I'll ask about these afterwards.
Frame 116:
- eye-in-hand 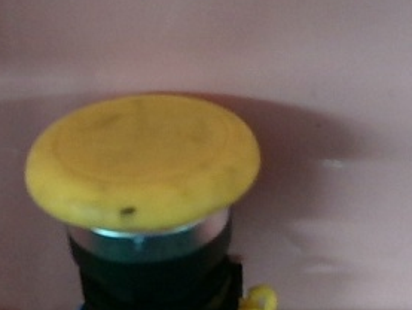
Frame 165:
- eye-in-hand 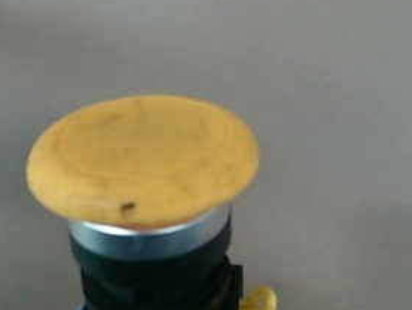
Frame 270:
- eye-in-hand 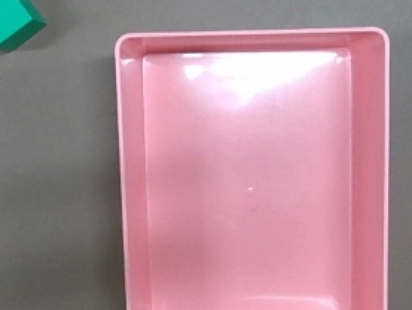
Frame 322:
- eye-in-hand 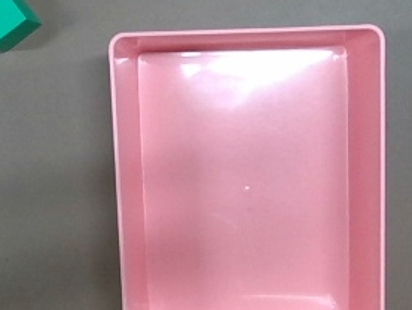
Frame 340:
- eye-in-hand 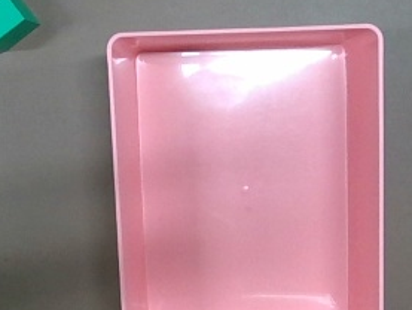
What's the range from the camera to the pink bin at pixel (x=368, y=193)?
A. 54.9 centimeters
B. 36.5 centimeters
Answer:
A.
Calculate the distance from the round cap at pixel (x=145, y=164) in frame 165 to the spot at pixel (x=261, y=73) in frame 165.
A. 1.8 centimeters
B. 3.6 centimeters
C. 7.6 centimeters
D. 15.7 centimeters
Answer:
D.
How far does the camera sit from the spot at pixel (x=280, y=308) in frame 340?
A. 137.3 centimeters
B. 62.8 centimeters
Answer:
B.
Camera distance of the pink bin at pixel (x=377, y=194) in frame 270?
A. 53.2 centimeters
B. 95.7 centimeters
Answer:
A.
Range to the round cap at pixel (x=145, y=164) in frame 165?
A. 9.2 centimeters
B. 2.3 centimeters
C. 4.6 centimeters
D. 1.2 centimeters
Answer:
A.
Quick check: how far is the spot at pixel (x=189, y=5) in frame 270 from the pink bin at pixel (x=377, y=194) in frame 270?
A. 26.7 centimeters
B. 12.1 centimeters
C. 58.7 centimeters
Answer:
A.
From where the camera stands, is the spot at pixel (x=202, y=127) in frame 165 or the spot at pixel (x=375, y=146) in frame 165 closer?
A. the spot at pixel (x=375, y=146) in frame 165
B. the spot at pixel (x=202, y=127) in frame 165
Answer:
B.
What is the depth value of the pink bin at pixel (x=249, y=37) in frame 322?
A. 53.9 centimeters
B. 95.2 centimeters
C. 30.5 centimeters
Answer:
A.
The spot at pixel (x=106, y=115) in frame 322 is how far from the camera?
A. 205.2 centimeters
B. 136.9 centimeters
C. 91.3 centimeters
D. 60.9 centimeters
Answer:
D.
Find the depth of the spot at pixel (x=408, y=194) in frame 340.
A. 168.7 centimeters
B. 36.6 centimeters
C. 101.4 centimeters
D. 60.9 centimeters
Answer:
D.
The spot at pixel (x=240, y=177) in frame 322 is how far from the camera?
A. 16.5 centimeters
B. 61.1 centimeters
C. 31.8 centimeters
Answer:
B.
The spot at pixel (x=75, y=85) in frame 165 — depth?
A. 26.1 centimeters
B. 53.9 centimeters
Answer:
A.
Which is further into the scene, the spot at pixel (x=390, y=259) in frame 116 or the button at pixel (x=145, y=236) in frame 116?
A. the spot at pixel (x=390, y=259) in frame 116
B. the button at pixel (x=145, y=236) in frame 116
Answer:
A.
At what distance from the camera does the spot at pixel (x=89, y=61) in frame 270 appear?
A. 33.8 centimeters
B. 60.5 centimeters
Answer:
B.
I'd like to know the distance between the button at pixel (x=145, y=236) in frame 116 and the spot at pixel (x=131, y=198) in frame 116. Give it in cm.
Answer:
0.7 centimeters
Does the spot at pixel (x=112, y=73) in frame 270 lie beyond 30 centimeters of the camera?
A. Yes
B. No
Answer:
A.
